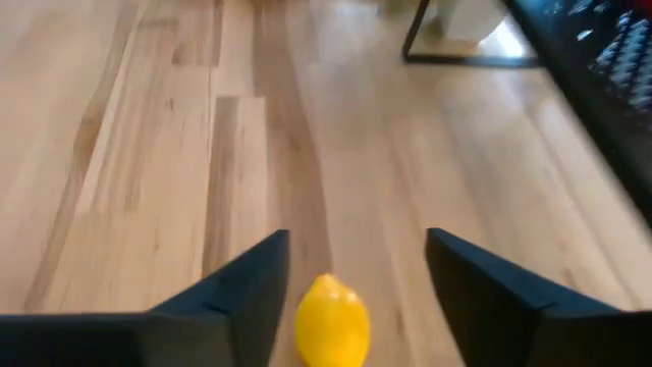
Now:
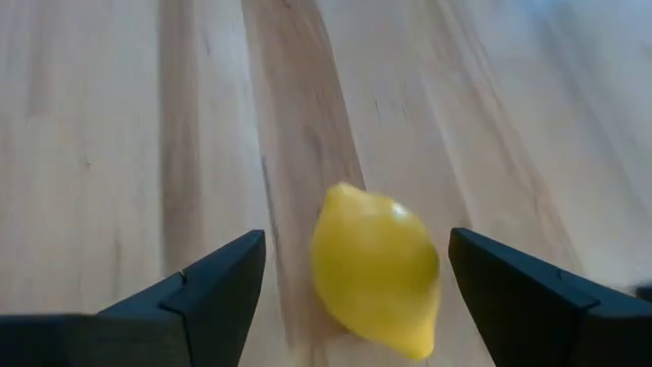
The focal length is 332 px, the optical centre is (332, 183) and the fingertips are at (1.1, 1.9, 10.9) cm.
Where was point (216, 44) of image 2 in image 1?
[246, 174]
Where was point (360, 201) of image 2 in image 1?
[330, 289]
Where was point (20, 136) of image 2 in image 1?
[120, 226]
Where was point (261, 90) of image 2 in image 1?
[272, 208]
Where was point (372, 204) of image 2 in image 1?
[337, 291]
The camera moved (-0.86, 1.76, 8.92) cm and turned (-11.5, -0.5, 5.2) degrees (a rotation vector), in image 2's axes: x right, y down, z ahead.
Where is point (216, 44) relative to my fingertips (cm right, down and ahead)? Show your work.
Match in image 1: (246, 174)
Lens distortion: small
With the camera's turn undone = (246, 174) rotated by (11.5, 0.5, -5.2) degrees = (244, 114)
Parallax in y = 114 - 44 = 70 px
Pixels from centre = 114 - 183 = -69 px
Depth = (focal length * move down - pixels from centre * move ahead) / parallax = (332 * 1.76 - (-69) * 8.92) / 70 = (584.32 - (-615.48)) / 70 = 1199.8 / 70 = 17.1 cm
Right of the camera = (x - centre x) * depth / focal length = (216 - 332) * 17.1 / 332 = -6.0 cm
Down from the camera = (y - centre y) * depth / focal length = (44 - 183) * 17.1 / 332 = -7.2 cm
Offset = (right, down, depth) - fingertips = (-6.0, -7.2, 17.1) - (1.1, 1.9, 10.9) = (-7.1, -9.1, 6.2) cm
Between the fingers? no
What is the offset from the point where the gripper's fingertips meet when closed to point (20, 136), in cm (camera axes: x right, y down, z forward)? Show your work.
Match in image 1: (120, 226)
Lens distortion: small
With the camera's turn undone = (120, 226) rotated by (11.5, 0.5, -5.2) degrees = (128, 178)
Parallax in x = 128 - 20 = 108 px
Pixels from centre = 128 - 332 = -204 px
Depth = (focal length * move right - pixels from centre * move ahead) / parallax = (332 * (-0.86) - (-204) * 8.92) / 108 = (-285.52 - (-1819.68)) / 108 = 1534.16 / 108 = 14.2 cm
Right of the camera ≈ -13.5 cm
Down from the camera ≈ -2.1 cm
Offset = (right, down, depth) - fingertips = (-13.5, -2.1, 14.2) - (1.1, 1.9, 10.9) = (-14.6, -4.0, 3.3) cm
Between the fingers? no
